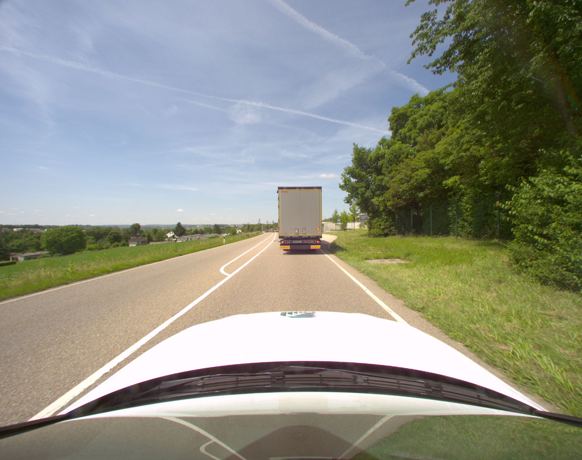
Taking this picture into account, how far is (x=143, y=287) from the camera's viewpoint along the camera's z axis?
6.02 metres

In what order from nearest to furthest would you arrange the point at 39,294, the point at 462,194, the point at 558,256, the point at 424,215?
the point at 558,256
the point at 39,294
the point at 462,194
the point at 424,215

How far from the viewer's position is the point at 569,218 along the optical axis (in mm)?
4393

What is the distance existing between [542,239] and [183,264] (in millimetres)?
12076

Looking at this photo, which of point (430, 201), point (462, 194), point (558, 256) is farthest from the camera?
point (430, 201)

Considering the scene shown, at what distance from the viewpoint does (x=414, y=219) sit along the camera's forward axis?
21430 millimetres

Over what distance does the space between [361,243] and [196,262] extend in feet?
41.4

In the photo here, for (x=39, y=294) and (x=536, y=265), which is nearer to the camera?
(x=536, y=265)

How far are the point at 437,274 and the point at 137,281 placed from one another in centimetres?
891

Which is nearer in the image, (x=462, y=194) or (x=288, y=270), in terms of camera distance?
(x=288, y=270)

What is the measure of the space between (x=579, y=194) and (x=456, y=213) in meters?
11.6

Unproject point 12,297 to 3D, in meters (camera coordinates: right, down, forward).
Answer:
(-7.36, 1.76, 5.68)

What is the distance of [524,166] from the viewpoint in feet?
32.8

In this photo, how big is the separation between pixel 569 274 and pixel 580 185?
1944 mm

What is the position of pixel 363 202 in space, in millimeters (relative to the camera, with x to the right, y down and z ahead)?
(7214, -2784, 23028)

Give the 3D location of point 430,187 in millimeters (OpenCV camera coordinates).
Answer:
(9976, -2968, 15978)

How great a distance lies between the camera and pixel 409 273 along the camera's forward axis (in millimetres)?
6582

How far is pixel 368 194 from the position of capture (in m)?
21.5

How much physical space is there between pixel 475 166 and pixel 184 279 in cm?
1485

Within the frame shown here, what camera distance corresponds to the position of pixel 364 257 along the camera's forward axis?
11.1m

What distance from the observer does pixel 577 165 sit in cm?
499

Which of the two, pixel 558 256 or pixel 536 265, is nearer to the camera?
pixel 558 256

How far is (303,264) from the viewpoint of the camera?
9004 millimetres
